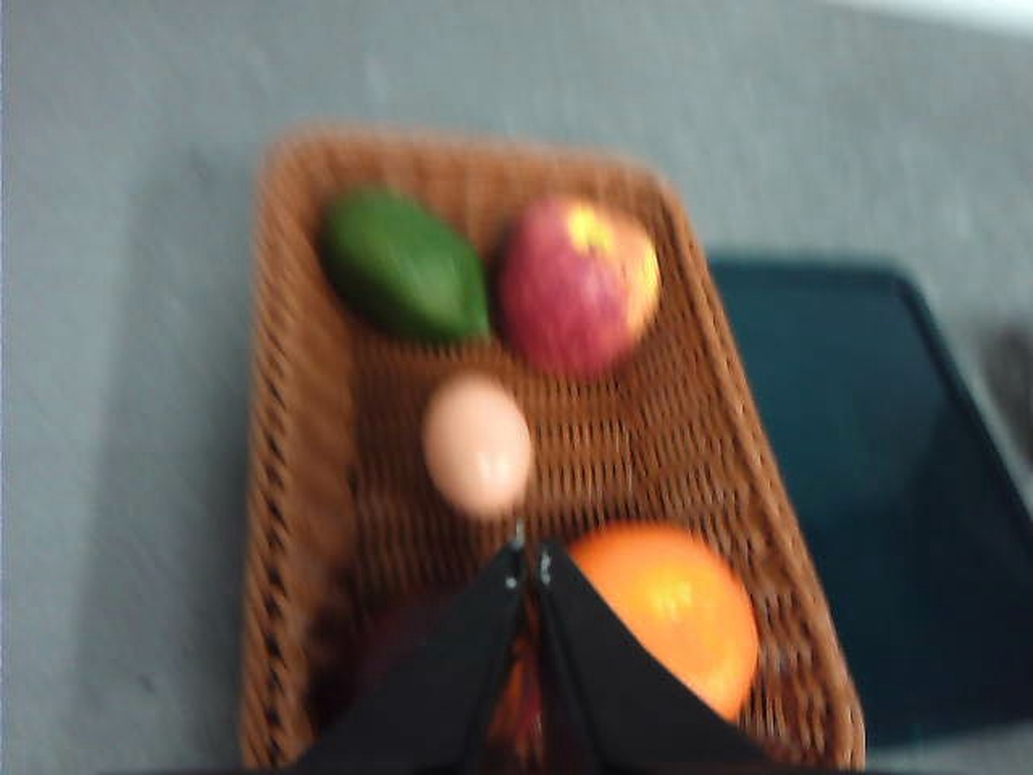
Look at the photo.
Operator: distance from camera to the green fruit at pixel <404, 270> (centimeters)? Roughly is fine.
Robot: Roughly 30 cm.
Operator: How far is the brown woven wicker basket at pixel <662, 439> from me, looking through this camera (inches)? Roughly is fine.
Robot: 13 in.
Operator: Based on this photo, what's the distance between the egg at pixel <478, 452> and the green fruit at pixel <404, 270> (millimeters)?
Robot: Estimated: 82 mm.
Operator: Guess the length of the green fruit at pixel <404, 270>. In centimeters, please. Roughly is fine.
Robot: It's 8 cm long.
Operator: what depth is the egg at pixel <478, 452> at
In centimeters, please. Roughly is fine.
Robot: The egg at pixel <478, 452> sits about 27 cm away.
